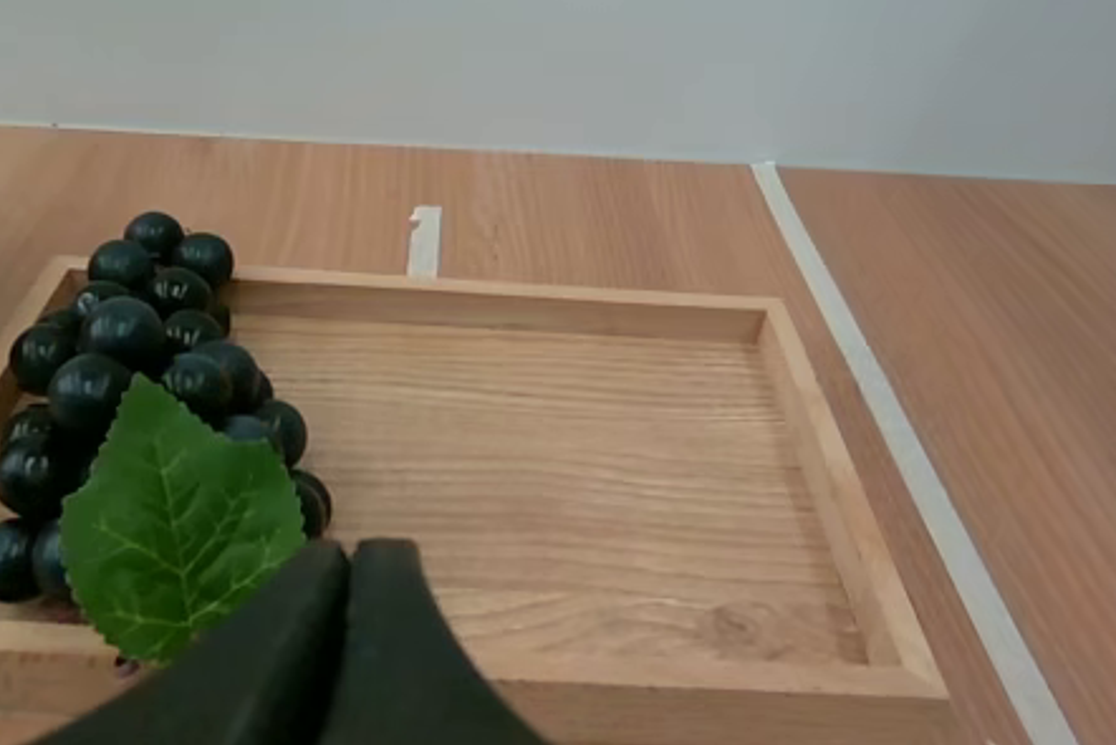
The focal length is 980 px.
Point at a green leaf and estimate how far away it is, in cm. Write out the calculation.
Position in the image: (185, 518)
Opposite edges: (116, 646), (229, 440)
Size in pixels = √((229 - 116)² + (646 - 440)²) = 235 px
Real size ≈ 5.0 cm
Depth = focal length · real size / size in pixels = 980 · 5.0 / 235 = 20.9 cm
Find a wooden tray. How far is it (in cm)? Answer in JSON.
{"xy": [617, 470], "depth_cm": 29.9}
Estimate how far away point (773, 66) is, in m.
0.461
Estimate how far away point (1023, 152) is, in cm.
48.5
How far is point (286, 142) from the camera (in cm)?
48.2
